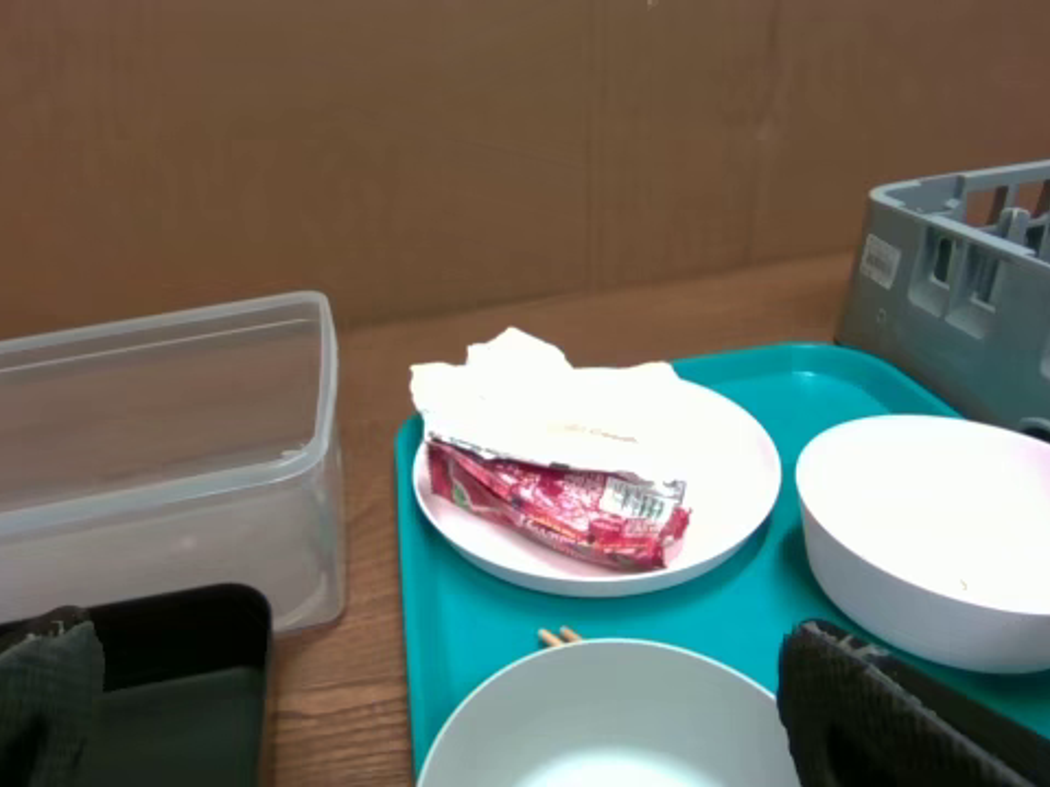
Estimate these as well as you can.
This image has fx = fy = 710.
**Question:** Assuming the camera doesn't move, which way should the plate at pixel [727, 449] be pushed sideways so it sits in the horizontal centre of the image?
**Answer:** left

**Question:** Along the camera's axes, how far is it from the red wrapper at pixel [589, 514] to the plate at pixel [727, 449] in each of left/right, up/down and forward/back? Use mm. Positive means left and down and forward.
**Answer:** -85, -27, 50

